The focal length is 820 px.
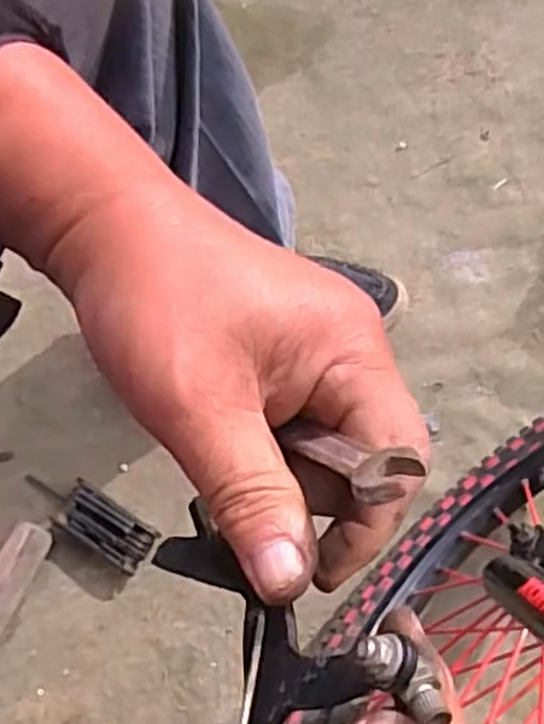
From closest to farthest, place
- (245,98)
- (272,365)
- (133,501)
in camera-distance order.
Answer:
(272,365), (245,98), (133,501)

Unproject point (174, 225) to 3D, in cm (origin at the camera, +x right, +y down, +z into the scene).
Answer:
(-2.7, -3.8, 24.1)

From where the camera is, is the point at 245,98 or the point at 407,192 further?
the point at 407,192

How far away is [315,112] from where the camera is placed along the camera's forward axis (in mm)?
828

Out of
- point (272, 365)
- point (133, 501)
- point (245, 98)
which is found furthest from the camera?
point (133, 501)

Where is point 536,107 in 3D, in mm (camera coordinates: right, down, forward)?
(267, -254, 817)

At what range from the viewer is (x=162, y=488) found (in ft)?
2.464

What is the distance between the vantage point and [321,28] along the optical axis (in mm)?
852

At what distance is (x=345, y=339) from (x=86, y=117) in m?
0.103

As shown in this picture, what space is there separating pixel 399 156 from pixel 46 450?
0.436 m

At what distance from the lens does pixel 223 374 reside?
225 mm

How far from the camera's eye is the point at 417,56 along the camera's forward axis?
2.760ft

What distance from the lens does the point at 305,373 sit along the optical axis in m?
0.229

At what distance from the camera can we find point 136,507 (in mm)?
748

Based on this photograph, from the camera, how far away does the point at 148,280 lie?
233 mm

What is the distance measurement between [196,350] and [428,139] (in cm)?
65.8

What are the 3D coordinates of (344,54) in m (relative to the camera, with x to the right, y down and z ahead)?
(0.076, -0.307, 0.844)

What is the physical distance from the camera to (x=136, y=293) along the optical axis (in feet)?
0.759

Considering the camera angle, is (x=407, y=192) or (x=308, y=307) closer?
(x=308, y=307)

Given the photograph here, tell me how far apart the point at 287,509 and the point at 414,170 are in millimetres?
650

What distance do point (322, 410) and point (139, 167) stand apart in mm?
90

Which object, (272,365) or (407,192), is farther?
(407,192)

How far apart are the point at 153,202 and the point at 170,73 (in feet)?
0.747
